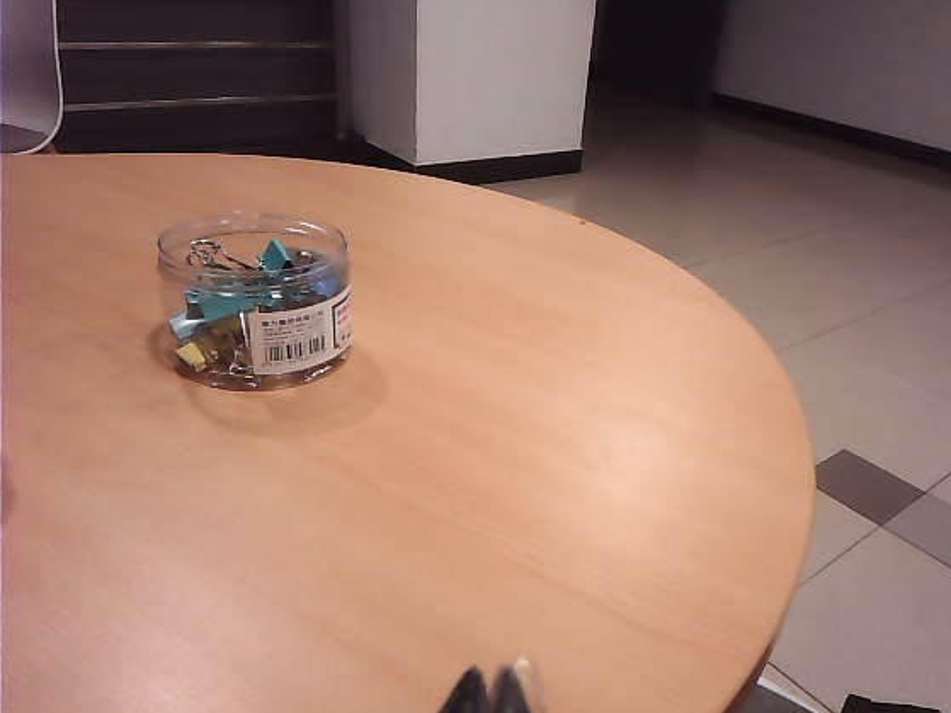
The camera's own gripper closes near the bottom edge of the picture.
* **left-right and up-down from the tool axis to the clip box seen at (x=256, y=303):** Left by 6.0 inches; down by 3.7 inches
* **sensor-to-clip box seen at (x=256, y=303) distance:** 15.9 inches
